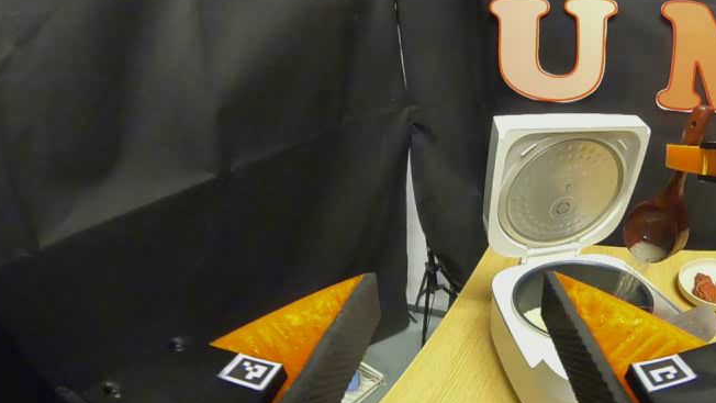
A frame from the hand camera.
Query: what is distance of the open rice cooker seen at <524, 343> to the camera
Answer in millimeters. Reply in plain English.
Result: From the viewpoint of this photo, the open rice cooker seen at <524, 343> is 363mm away.
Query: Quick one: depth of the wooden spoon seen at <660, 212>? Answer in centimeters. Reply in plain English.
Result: The range from the camera to the wooden spoon seen at <660, 212> is 29cm.
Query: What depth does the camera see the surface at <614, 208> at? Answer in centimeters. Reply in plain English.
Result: The distance between the lens and the surface at <614, 208> is 45cm.
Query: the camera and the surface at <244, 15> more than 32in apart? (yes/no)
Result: No
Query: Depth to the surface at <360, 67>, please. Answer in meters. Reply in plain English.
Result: The camera sees the surface at <360, 67> at a depth of 0.80m.
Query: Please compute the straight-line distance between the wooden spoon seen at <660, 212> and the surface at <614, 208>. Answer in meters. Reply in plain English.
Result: The segment joining the wooden spoon seen at <660, 212> and the surface at <614, 208> has a length of 0.18m.
